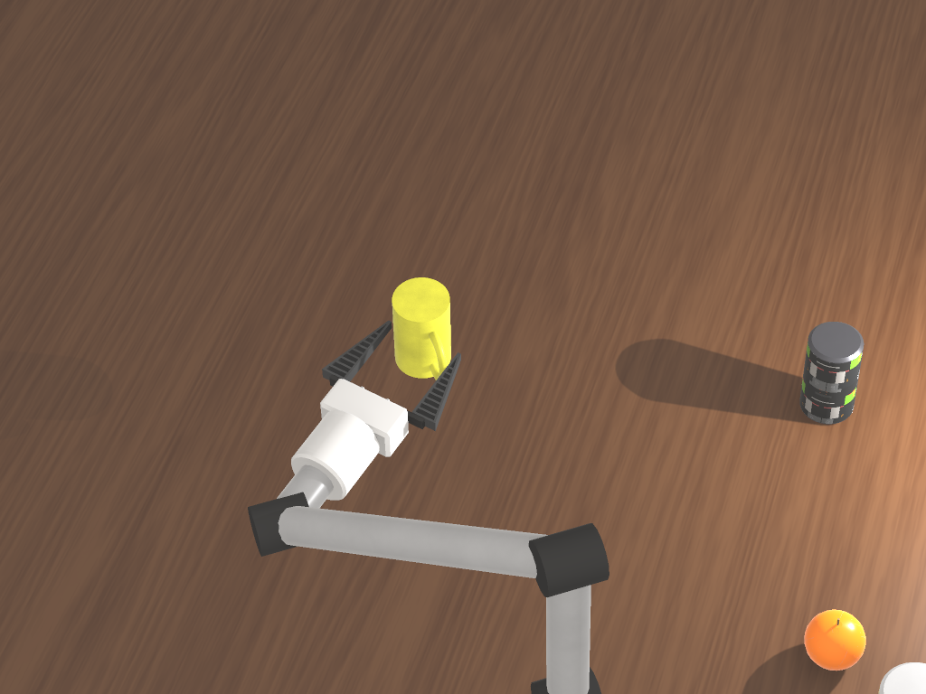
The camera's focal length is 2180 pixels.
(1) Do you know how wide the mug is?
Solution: ~7 centimeters
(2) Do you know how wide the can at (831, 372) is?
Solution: ~6 centimeters
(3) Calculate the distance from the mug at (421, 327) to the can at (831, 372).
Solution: ~49 centimeters
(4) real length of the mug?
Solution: ~12 centimeters
